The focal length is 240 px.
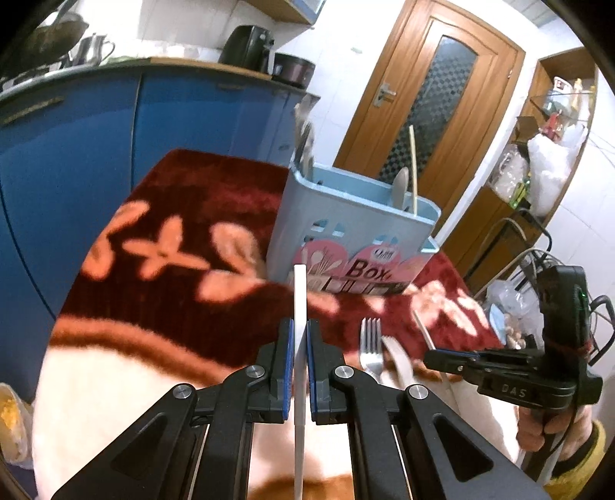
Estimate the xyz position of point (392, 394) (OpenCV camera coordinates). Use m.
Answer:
(0.032, 0.046, 0.071)

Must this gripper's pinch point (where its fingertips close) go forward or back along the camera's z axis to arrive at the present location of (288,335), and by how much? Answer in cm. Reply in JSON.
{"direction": "back", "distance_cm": 2.7}

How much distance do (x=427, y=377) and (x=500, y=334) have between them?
0.382m

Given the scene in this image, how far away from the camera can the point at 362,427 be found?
54mm

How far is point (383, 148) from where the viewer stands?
52.62 inches

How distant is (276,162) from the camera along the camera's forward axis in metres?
1.408

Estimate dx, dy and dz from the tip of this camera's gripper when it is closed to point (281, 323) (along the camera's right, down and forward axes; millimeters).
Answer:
(-10, -5, -17)

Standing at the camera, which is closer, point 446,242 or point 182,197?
point 182,197

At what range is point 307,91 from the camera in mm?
1276

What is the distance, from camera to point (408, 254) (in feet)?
0.777

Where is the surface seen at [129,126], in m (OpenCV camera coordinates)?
(-0.426, -0.337, 0.396)

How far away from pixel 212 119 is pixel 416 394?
0.882 metres

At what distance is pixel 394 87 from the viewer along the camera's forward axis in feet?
3.555

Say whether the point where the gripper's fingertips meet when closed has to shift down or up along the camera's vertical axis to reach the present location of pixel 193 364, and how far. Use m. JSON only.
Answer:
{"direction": "down", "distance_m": 0.037}

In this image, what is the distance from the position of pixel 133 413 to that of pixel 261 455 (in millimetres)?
89

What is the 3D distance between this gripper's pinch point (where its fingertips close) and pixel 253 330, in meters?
0.069

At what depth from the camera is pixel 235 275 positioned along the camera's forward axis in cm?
22.0

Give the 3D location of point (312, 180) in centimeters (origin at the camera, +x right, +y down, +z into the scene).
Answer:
(1.0, -8.2, 22.5)

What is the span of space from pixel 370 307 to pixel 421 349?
0.249 feet

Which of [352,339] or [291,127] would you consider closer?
[352,339]

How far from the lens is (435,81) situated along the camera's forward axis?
95.8 cm

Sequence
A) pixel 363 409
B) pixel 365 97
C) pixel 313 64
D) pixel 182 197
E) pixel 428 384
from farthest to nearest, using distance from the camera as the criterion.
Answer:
1. pixel 365 97
2. pixel 313 64
3. pixel 182 197
4. pixel 428 384
5. pixel 363 409

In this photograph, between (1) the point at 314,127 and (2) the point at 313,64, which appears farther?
(1) the point at 314,127

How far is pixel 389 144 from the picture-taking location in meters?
1.302

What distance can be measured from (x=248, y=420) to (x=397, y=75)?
5.433 ft

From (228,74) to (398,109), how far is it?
107.5 centimetres

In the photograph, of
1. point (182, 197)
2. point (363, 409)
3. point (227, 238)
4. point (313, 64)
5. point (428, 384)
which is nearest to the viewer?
point (363, 409)
